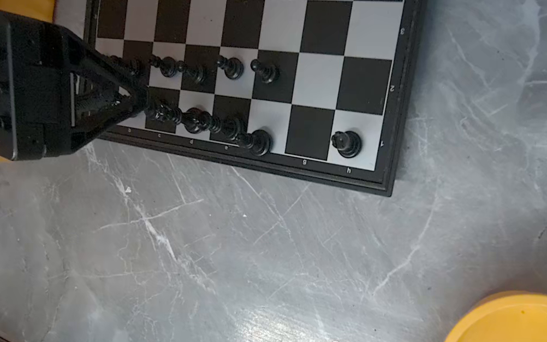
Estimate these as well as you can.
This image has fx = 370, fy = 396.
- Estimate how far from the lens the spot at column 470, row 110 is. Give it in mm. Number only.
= 244
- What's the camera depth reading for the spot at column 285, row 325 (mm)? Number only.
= 301
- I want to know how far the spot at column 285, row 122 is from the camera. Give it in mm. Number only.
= 290
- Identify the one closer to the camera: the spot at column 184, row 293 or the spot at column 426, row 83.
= spot at column 426, row 83
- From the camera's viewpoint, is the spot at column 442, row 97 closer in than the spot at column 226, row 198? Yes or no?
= Yes
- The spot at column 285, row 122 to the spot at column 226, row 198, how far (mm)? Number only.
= 90
